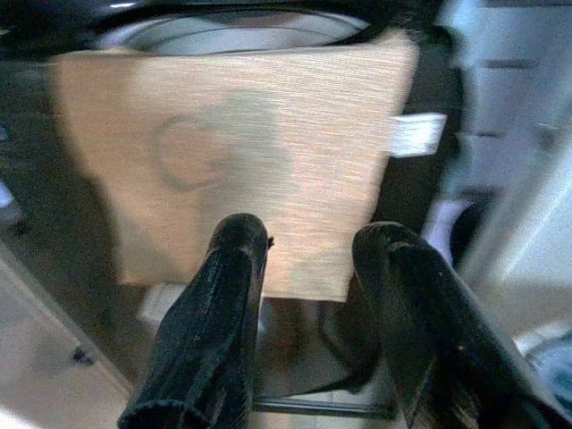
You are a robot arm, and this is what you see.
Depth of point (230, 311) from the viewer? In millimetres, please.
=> Its depth is about 62 millimetres.
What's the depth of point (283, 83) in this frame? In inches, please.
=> Roughly 12.8 inches from the viewpoint.
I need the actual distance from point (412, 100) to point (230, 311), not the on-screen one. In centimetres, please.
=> Straight line: 32.3 centimetres.
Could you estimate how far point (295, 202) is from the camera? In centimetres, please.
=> 39.4 centimetres from the camera.
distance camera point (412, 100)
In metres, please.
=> Around 0.333 metres.
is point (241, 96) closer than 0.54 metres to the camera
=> yes
